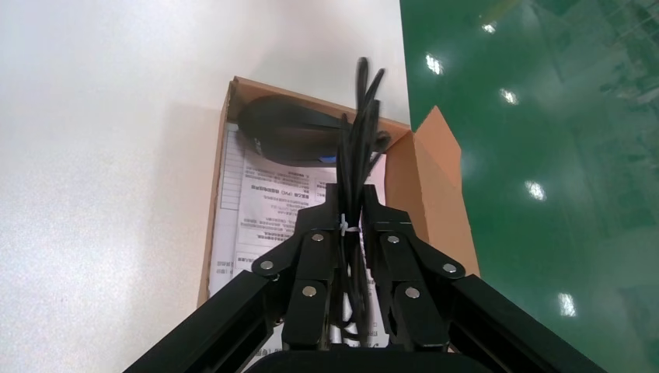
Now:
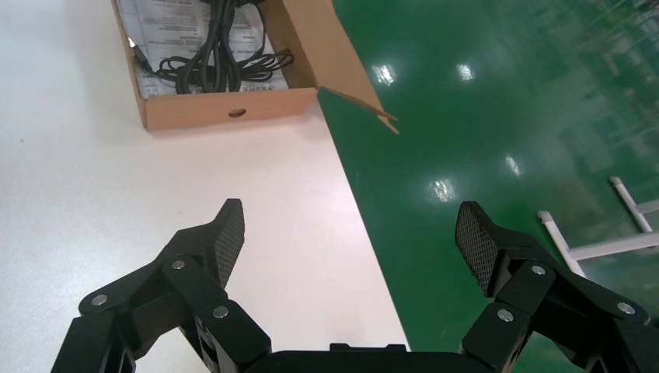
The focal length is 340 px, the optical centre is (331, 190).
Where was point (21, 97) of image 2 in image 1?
[32, 334]
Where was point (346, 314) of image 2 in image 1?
out of view
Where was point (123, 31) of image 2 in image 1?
[207, 259]
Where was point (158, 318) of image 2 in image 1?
on the gripper
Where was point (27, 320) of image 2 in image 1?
out of view
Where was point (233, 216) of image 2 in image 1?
on the gripper
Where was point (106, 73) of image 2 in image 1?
[164, 301]
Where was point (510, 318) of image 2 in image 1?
on the gripper
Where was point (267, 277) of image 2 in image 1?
out of view
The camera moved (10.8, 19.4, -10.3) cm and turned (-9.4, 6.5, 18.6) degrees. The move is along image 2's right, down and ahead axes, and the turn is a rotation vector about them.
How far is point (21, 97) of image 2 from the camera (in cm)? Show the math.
Match in image 1: (32, 334)
Lens distortion: small
With the camera's turn undone = (32, 334) rotated by (9.4, -6.5, -18.6) degrees = (42, 377)
Parallax in y = 377 - 97 = 280 px
Pixels from centre = 377 - 190 = 187 px
Depth = (focal length × move down - pixels from centre × move ahead) / parallax = (340 × 19.4 - 187 × (-10.3)) / 280 = (6596 - (-1926.1)) / 280 = 8522.1 / 280 = 30.4 cm
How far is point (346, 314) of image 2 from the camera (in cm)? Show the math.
Match in image 1: out of view, so can't triangulate
Depth by eye ≈ 34.1 cm
